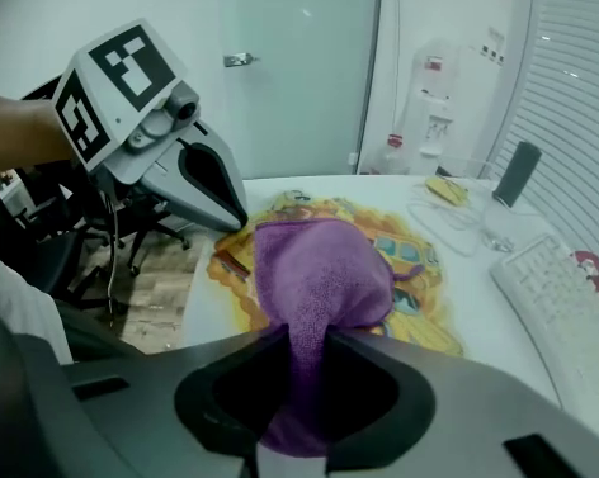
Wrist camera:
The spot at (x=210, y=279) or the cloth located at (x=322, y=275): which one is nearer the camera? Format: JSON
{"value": "cloth located at (x=322, y=275)"}

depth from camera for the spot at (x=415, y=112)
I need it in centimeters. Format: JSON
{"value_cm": 121.2}

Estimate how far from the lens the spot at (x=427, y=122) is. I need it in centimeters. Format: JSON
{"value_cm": 114.8}

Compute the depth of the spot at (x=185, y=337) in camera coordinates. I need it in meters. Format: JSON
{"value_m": 0.125}

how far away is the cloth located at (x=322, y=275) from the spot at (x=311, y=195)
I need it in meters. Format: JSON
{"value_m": 0.157}

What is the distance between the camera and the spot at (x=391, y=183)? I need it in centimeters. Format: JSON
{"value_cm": 27.9}

